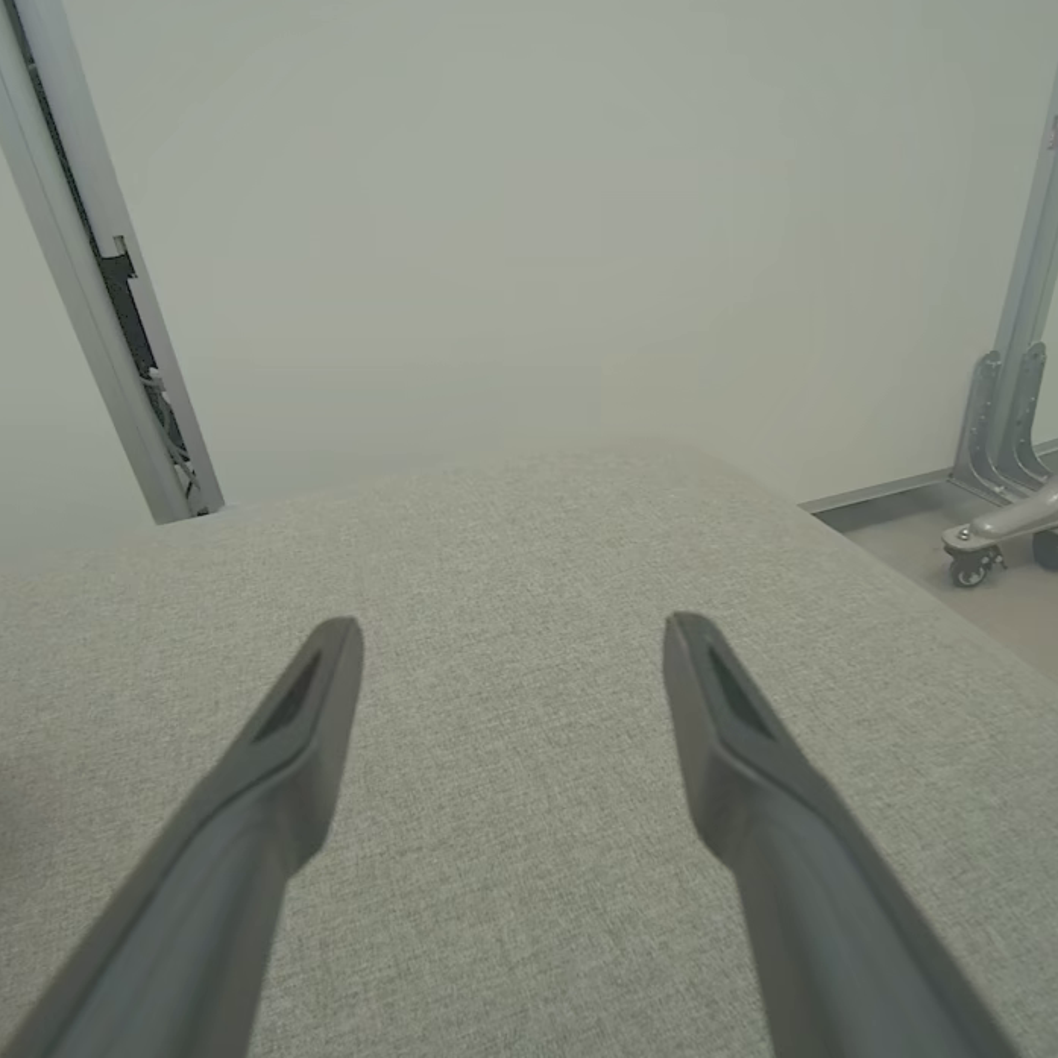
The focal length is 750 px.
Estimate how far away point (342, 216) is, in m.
0.658
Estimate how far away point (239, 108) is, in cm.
59.8
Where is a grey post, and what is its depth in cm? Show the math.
Position in the image: (78, 270)
Endpoints: (41, 251), (130, 218)
Span in the image = √((130 - 41)² + (251 - 218)²) = 95 px
Real span ≈ 7.6 cm
Distance = focal length · real span / span in the image = 750 · 7.6 / 95 = 60.0 cm
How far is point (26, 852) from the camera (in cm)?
23.6
